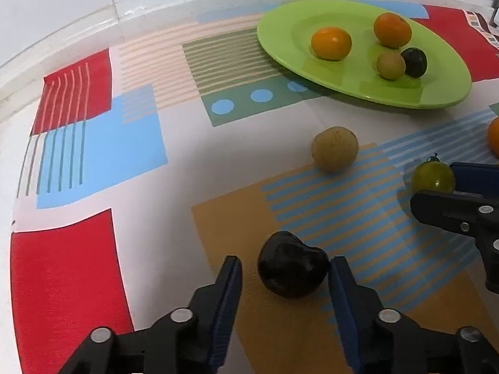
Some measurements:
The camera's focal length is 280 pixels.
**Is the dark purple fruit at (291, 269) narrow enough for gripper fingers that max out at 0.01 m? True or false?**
False.

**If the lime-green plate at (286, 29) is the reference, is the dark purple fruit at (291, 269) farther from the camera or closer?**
Closer.

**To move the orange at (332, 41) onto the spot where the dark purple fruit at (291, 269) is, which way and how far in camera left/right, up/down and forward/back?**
Left by 0.037 m, down by 0.159 m, back by 0.096 m.

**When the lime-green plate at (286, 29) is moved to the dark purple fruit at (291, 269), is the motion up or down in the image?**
Down.

